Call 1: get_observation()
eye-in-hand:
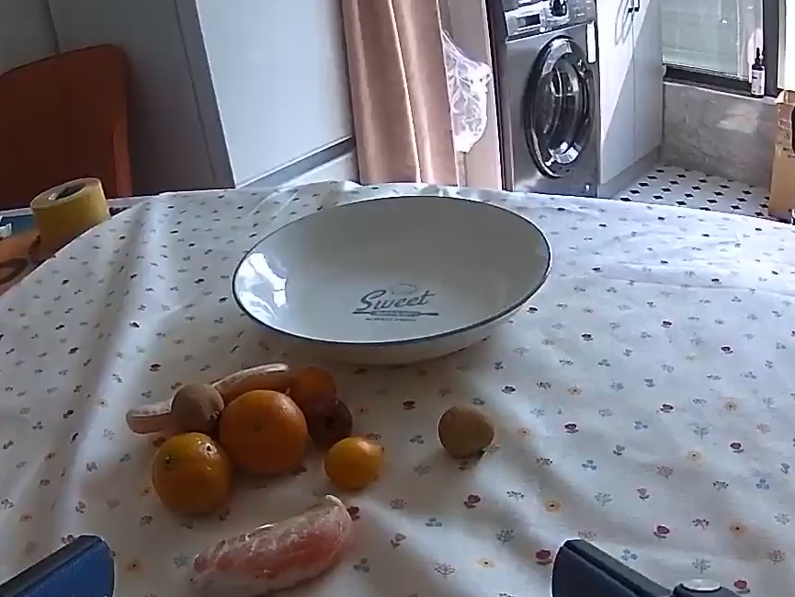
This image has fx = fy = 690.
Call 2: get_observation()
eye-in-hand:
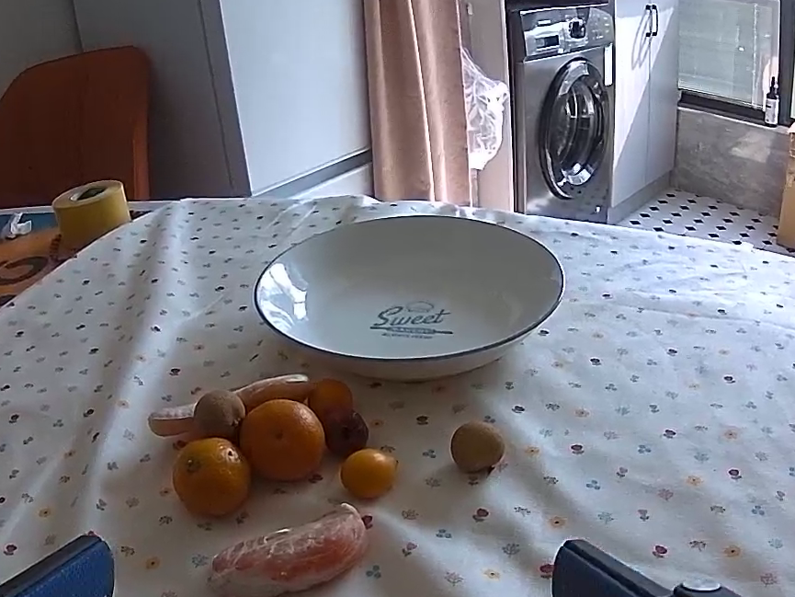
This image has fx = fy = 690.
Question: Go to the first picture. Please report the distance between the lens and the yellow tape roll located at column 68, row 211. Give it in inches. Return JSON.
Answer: {"answer_in": 25.9}

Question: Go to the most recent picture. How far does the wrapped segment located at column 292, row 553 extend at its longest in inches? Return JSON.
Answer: {"answer_in": 2.9}

